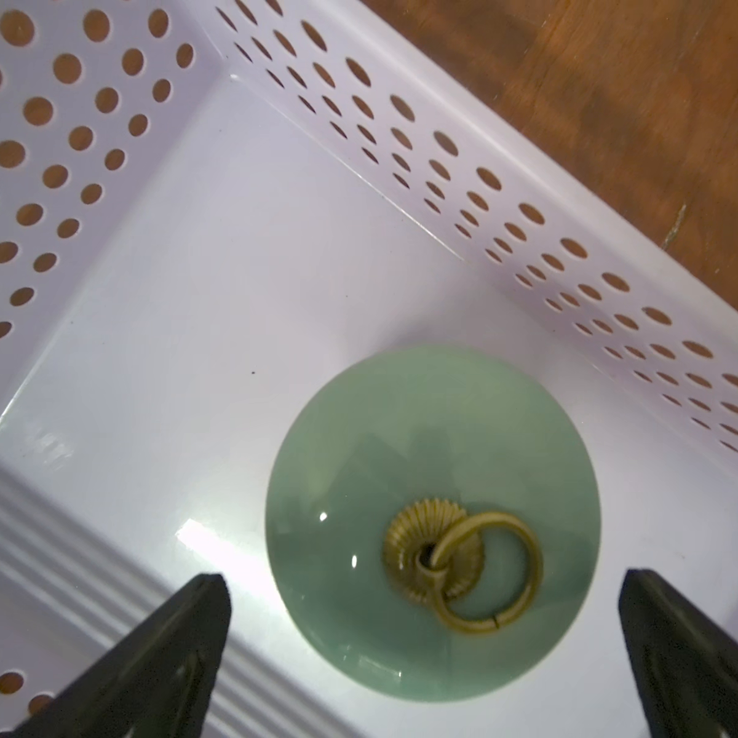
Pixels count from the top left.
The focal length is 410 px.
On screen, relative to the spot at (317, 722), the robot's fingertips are higher.
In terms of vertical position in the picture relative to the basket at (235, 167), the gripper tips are further down.
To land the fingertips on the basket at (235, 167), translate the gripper 82 millimetres to the left, 79 millimetres up and 126 millimetres forward.
